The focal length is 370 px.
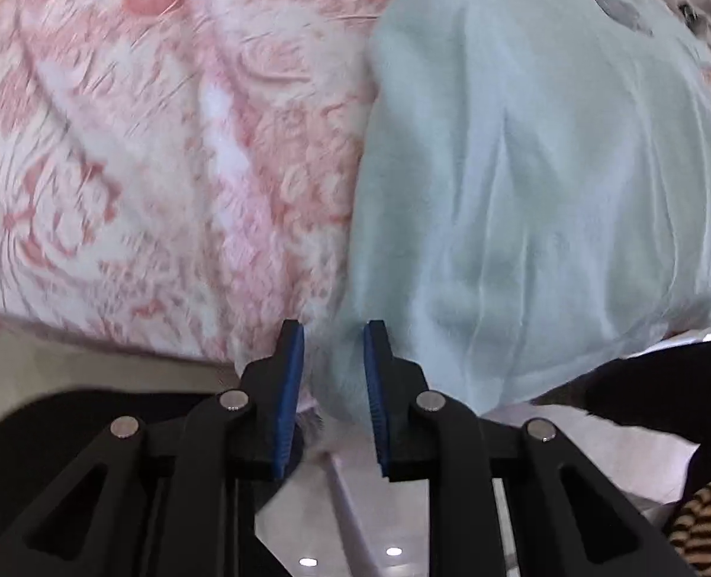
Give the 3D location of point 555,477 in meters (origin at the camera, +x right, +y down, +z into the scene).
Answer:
(0.039, 0.037, 0.056)

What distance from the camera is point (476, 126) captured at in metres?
0.137

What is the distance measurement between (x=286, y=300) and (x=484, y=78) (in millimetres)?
133

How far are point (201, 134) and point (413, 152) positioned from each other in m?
0.084

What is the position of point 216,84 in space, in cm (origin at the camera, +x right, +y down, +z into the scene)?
(-6.0, -8.8, 13.2)

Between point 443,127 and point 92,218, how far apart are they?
0.502ft

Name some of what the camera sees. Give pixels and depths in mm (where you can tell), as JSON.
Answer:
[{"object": "light blue shirt", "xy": [536, 156], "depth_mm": 148}, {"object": "pink floral cover", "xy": [122, 138]}]

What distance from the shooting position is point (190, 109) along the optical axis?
12.8 centimetres

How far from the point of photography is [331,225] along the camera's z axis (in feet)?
0.452

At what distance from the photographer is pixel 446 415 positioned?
74 millimetres

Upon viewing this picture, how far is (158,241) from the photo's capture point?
0.130m

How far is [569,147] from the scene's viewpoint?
0.513ft

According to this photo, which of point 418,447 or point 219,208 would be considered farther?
point 219,208

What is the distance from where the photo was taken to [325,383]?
132 millimetres

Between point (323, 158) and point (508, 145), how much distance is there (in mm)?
84

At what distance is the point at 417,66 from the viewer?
13.8cm

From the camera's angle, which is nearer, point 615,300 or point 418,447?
point 418,447
